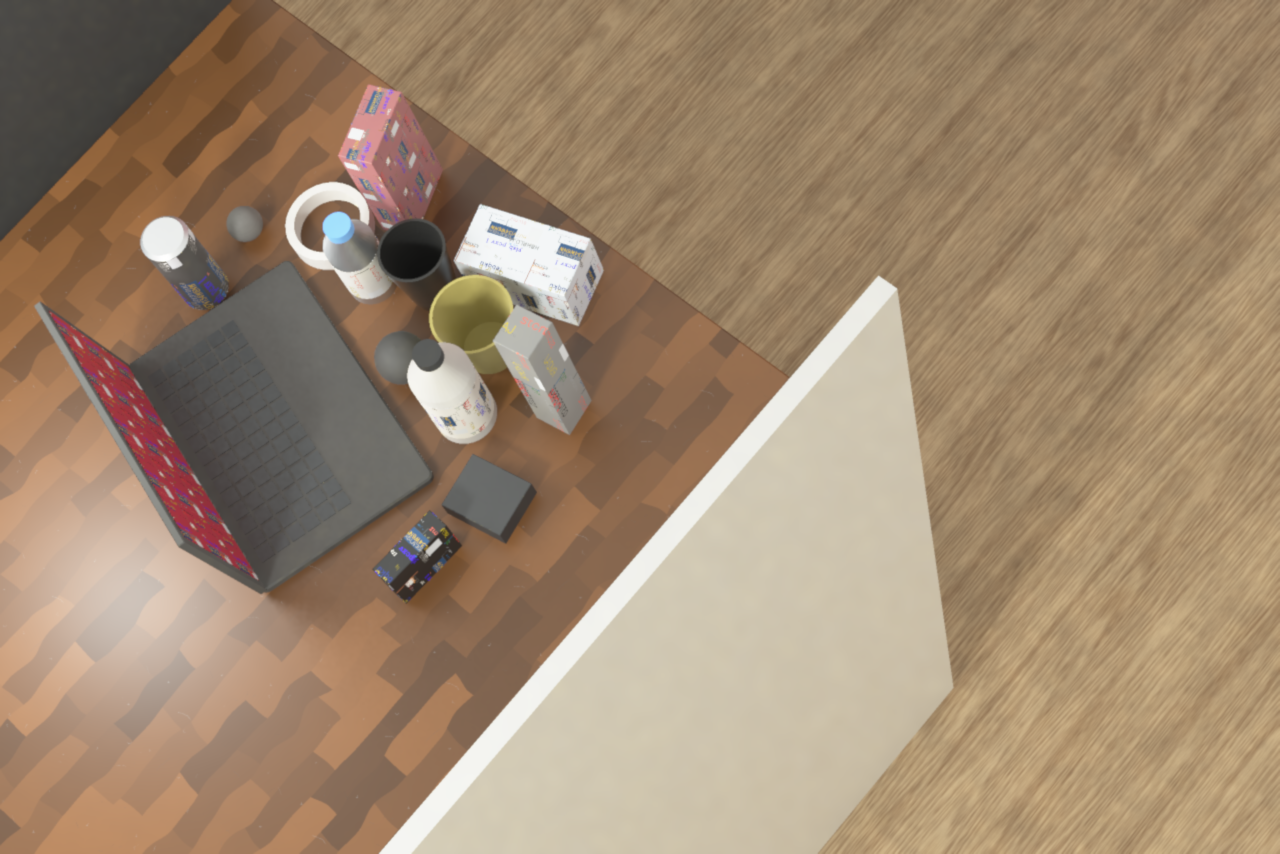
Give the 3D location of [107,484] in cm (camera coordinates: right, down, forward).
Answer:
(-57.3, 6.2, 237.5)

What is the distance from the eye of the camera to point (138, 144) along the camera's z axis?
8.287ft

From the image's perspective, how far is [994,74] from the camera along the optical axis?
3.408m

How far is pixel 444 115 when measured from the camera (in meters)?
3.547

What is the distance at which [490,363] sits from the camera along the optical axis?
230.8cm

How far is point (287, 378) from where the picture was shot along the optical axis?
2.371m

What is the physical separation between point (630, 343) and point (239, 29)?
24.84 inches

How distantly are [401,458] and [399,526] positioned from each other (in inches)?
2.84

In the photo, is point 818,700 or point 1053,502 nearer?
point 818,700

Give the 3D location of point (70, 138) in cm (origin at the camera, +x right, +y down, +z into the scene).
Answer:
(-66.6, -33.7, 257.8)

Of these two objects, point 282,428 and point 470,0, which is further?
point 470,0

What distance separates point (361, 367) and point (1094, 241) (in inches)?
53.33

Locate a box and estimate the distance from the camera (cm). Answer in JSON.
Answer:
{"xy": [417, 557], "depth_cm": 221.5}

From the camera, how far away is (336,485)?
231.5 cm

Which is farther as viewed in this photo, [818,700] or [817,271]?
[817,271]

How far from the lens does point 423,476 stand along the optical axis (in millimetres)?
2303

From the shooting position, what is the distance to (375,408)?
234.1 cm

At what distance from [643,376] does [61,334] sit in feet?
1.952
